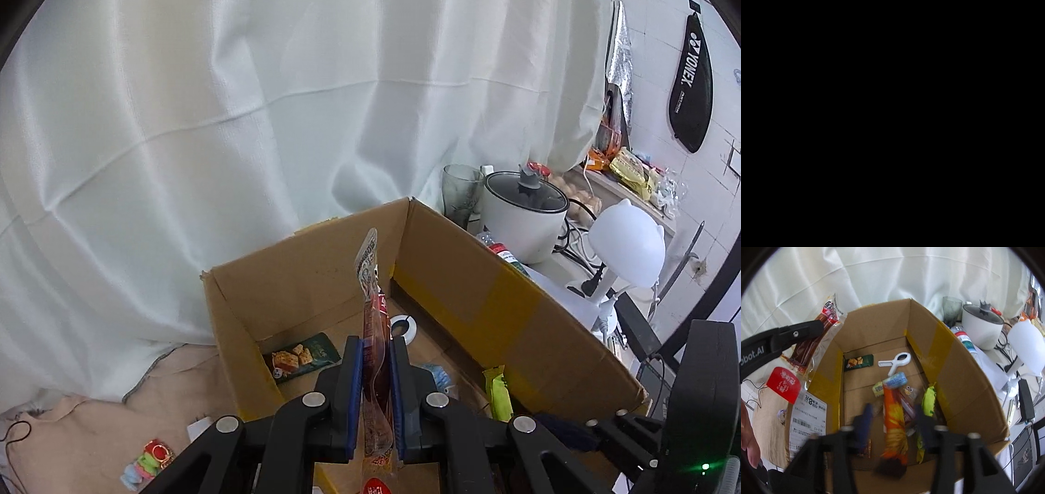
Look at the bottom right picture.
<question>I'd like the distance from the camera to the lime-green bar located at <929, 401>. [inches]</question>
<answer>approximately 8.1 inches</answer>
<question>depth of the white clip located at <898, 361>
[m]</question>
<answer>approximately 0.323 meters</answer>
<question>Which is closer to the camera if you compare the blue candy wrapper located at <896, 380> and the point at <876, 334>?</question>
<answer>the blue candy wrapper located at <896, 380></answer>
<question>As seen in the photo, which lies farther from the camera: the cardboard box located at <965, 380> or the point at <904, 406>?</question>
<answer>the point at <904, 406></answer>
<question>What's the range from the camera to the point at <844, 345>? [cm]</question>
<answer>approximately 32.4 centimeters</answer>
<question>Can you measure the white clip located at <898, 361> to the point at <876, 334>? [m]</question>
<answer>approximately 0.103 meters</answer>
